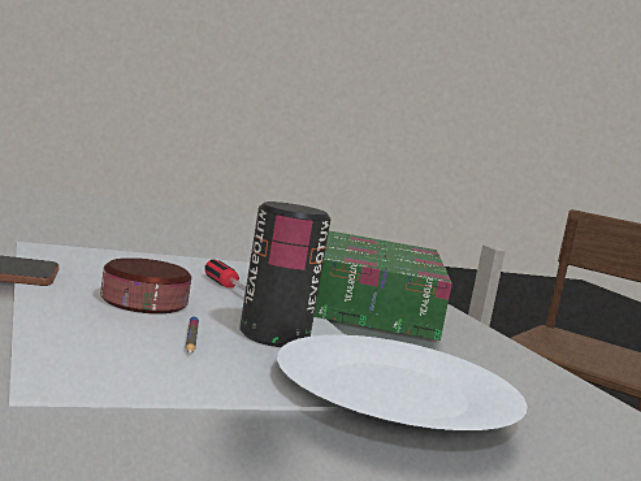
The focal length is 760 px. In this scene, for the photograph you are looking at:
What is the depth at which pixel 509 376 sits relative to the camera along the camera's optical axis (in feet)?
2.35

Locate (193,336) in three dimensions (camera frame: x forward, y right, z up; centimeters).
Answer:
(63.7, -10.8, -8.1)

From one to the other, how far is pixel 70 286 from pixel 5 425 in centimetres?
31.8

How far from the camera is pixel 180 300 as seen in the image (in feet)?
2.36

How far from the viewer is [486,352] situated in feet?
2.57

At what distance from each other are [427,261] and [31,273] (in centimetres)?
43.0

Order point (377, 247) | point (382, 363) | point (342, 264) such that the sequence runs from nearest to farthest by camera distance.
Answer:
point (382, 363), point (342, 264), point (377, 247)

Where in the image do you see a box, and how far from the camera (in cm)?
(384, 286), 78.4 cm

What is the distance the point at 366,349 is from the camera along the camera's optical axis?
677 mm

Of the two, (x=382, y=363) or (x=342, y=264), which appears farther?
(x=342, y=264)

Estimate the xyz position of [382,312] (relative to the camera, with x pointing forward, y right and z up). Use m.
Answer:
(0.788, 0.065, -0.075)

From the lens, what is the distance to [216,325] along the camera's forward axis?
70.5cm

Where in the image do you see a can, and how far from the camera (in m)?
(146, 285), 0.695 m

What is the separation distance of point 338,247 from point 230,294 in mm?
137

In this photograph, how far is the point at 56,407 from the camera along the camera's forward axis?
481 millimetres

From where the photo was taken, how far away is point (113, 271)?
27.76 inches

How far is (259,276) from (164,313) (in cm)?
11.1

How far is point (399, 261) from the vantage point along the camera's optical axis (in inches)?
33.32
